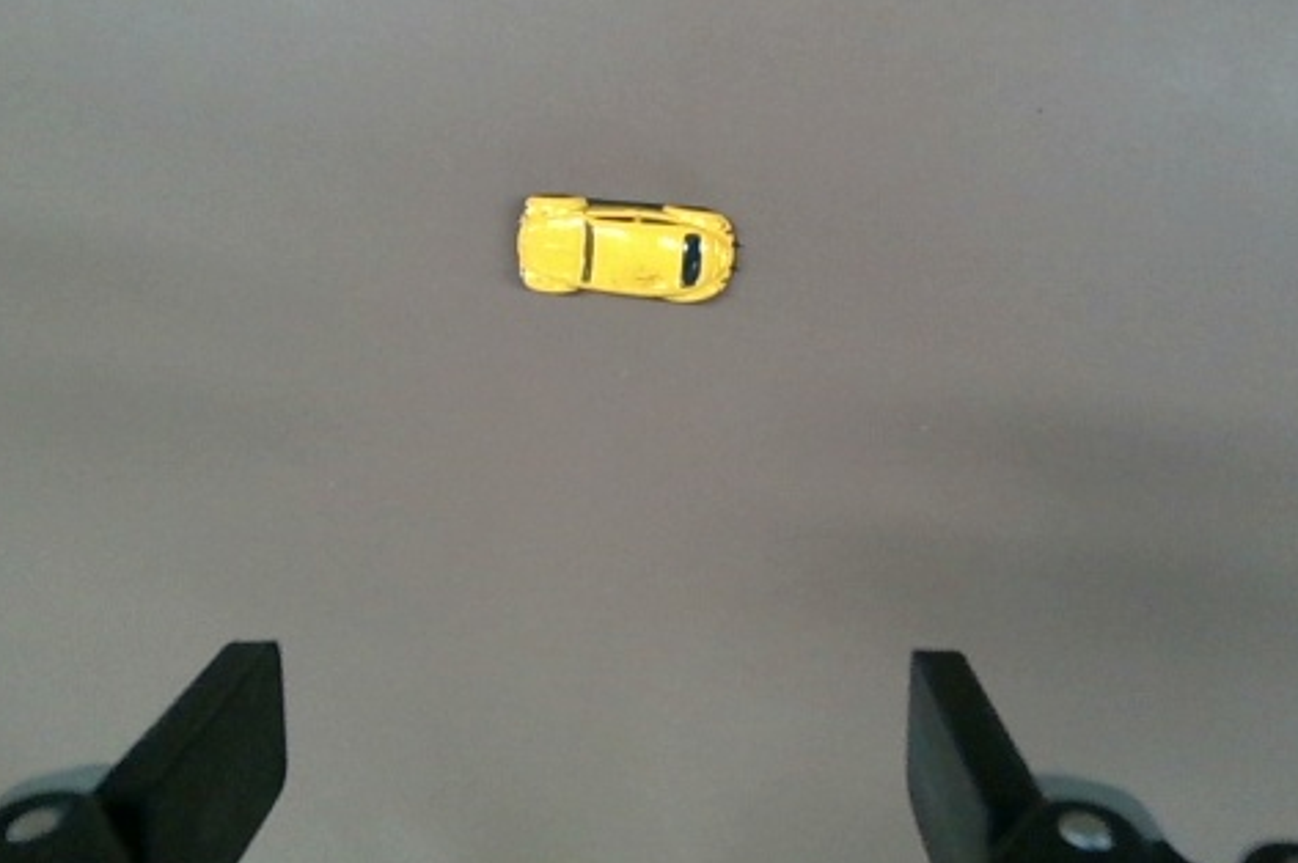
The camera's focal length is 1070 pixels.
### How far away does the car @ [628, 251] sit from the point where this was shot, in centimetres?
Around 50.4 centimetres

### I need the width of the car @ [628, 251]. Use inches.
Around 1.7 inches

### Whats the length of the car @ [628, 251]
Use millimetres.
Around 107 millimetres

